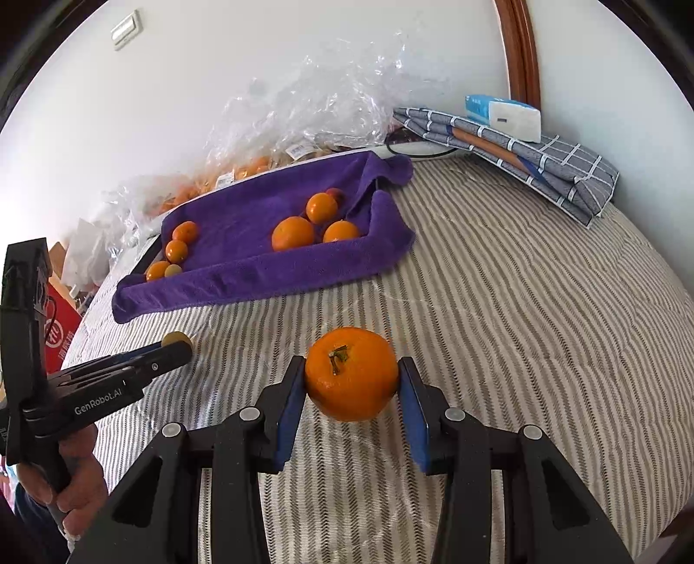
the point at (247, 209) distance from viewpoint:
34.8 cm
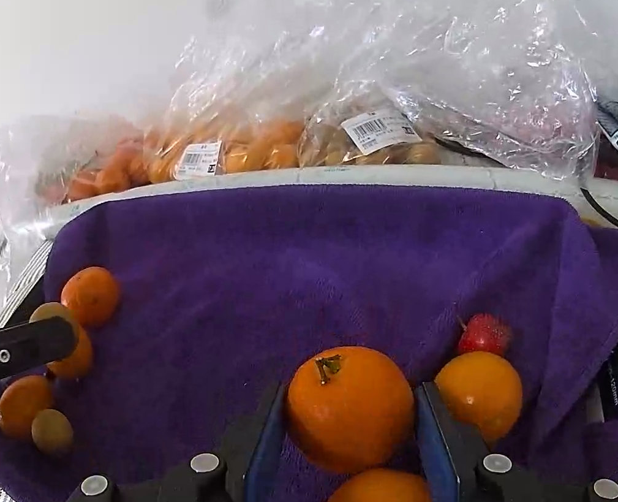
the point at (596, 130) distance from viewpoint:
16.9 cm
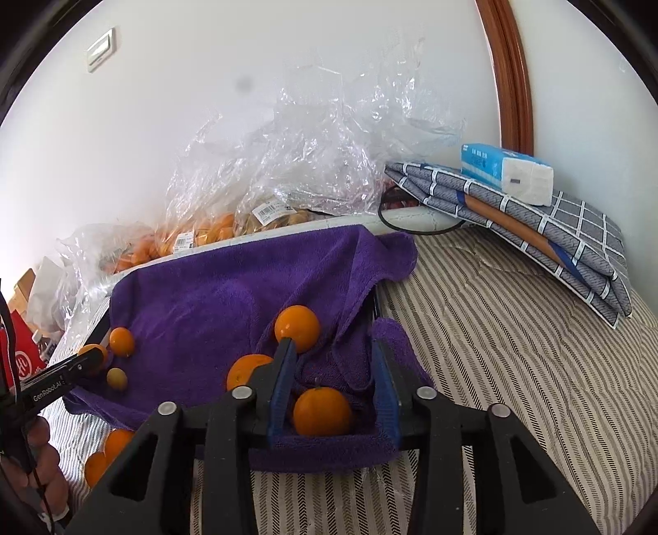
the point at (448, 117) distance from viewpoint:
36.5 cm
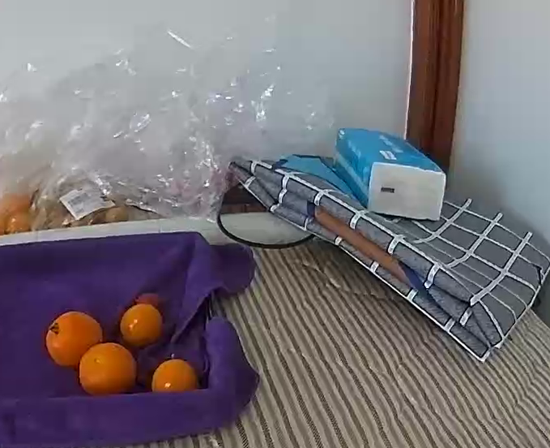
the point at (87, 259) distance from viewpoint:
44.1 cm
